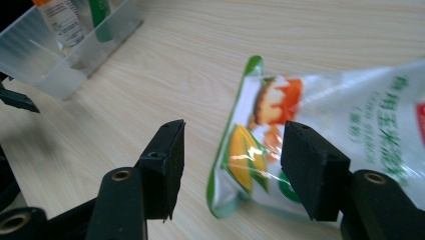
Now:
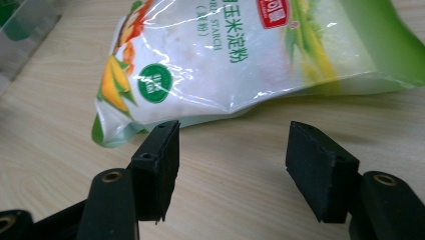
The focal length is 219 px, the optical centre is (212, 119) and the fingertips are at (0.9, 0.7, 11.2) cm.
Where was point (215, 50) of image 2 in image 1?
[368, 163]
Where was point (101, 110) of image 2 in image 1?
[218, 177]
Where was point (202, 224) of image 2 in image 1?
out of view
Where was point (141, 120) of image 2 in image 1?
[259, 201]
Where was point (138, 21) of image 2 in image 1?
[288, 106]
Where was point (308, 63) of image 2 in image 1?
out of view
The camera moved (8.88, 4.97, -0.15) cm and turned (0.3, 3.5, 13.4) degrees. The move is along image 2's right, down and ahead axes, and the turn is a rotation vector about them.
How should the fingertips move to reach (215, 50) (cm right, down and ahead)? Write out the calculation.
Same point in image 1: (368, 163)
Lens distortion: small
Corrected for the turn = (368, 163) rotated by (-0.3, -3.5, -13.4) degrees = (355, 128)
Parallax in x = 355 - 215 = 140 px
Pixels from centre = 355 - 212 = 143 px
Depth = (focal length * move right - pixels from centre * move ahead) / parallax = (219 * 8.88 - 143 * (-0.15)) / 140 = (1944.72 - (-21.45)) / 140 = 1966.17 / 140 = 14.0 cm
Right of the camera = (x - centre x) * depth / focal length = (215 - 212) * 14.0 / 219 = 0.2 cm
Down from the camera = (y - centre y) * depth / focal length = (50 - 119) * 14.0 / 219 = -4.4 cm
Offset = (right, down, depth) - fingertips = (0.2, -4.4, 14.0) - (0.9, 0.7, 11.2) = (-0.7, -5.1, 2.8) cm
If I closed now, would that point be between the fingertips? no
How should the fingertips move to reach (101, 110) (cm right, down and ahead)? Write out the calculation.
Same point in image 1: (218, 177)
Lens distortion: small
Corrected for the turn = (218, 177) rotated by (-0.3, -3.5, -13.4) degrees = (218, 177)
Parallax in x = 218 - 101 = 117 px
Pixels from centre = 218 - 212 = 6 px
Depth = (focal length * move right - pixels from centre * move ahead) / parallax = (219 * 8.88 - 6 * (-0.15)) / 117 = (1944.72 - (-0.9)) / 117 = 1945.62 / 117 = 16.6 cm
Right of the camera = (x - centre x) * depth / focal length = (101 - 212) * 16.6 / 219 = -8.4 cm
Down from the camera = (y - centre y) * depth / focal length = (110 - 119) * 16.6 / 219 = -0.7 cm
Offset = (right, down, depth) - fingertips = (-8.4, -0.7, 16.6) - (0.9, 0.7, 11.2) = (-9.3, -1.4, 5.4) cm
If I closed now, would that point be between the fingertips? no
